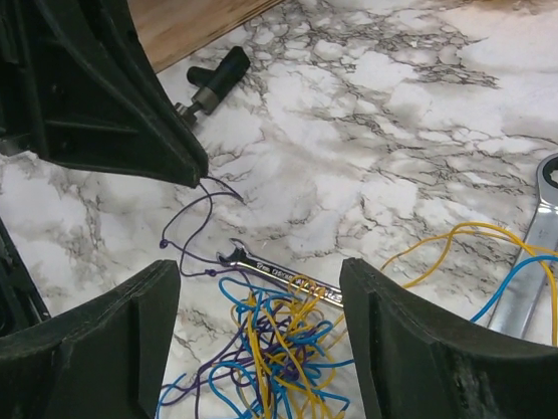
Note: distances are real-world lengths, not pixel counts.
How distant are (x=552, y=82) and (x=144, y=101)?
0.280 m

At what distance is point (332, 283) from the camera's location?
10.57 inches

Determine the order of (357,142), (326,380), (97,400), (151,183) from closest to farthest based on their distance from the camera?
(97,400), (326,380), (357,142), (151,183)

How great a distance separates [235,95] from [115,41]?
0.222m

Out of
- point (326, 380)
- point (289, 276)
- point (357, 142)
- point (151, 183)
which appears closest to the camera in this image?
point (326, 380)

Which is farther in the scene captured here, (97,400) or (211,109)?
(211,109)

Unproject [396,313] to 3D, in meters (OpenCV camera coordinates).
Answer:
(0.027, 0.024, 0.090)

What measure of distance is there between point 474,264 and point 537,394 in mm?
216

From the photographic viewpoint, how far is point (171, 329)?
13.5 centimetres

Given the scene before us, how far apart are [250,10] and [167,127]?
334 mm

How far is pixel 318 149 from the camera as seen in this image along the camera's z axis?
0.334m

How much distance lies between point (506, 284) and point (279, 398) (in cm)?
15.0

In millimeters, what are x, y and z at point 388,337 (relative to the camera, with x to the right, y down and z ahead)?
(26, 30, 92)

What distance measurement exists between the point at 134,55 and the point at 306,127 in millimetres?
178

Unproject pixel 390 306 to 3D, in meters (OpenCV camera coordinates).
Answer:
(0.027, 0.023, 0.094)

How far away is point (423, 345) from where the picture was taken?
71 mm

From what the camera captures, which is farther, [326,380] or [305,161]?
[305,161]

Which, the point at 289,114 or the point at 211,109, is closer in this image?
the point at 289,114

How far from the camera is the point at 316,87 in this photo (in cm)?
37.5

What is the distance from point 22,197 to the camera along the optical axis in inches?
18.76

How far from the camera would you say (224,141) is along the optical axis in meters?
0.386

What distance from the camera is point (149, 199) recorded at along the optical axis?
1.262 feet

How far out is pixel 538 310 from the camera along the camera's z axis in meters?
0.213
